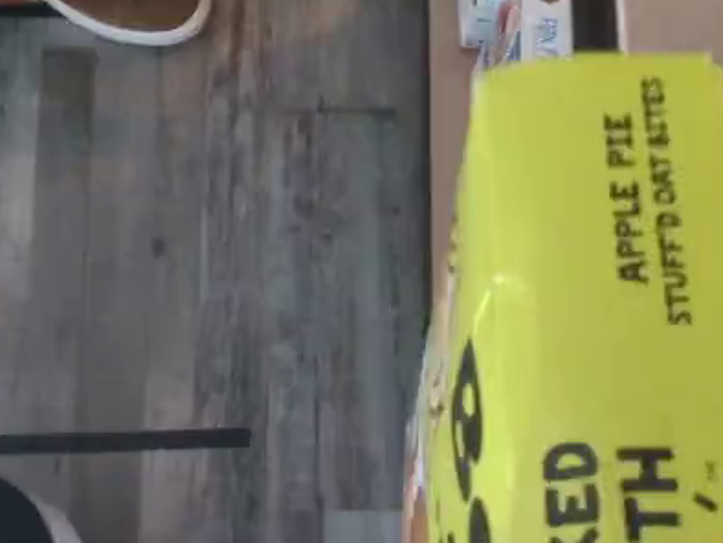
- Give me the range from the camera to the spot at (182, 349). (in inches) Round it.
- I'd say 43 inches.
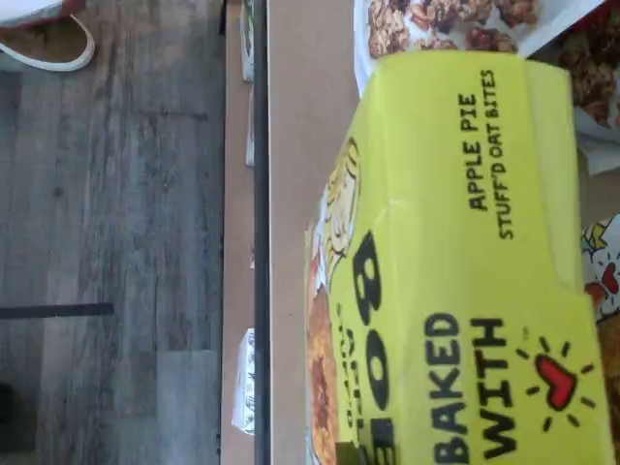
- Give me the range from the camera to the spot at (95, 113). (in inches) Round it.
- I'd say 41 inches.
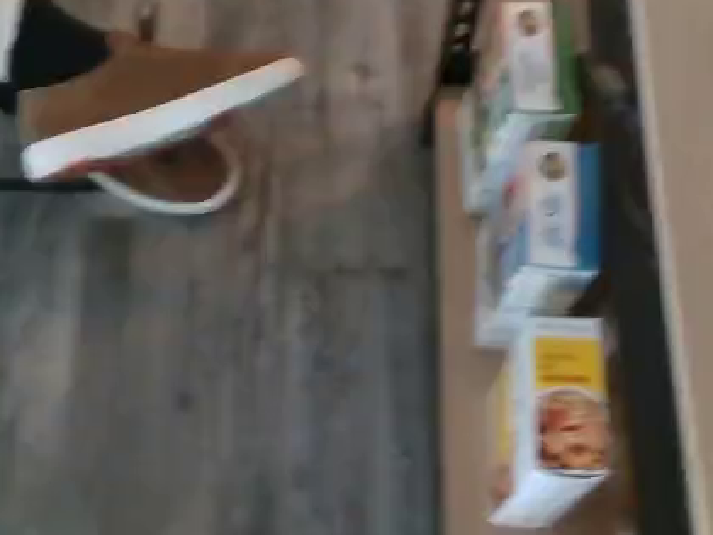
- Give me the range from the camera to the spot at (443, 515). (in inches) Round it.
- I'd say 39 inches.
